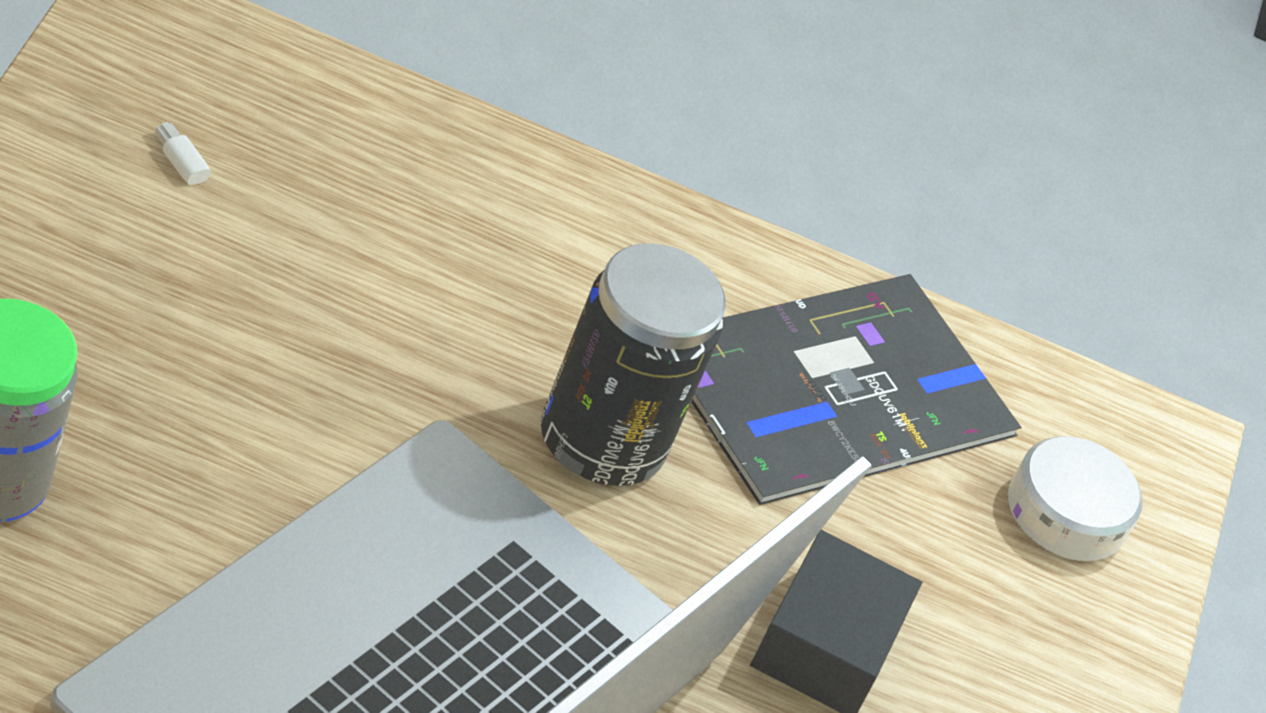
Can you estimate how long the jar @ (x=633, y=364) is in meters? Around 0.16 meters.
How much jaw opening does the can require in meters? Around 0.08 meters.
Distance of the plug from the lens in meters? Around 2.27 meters.
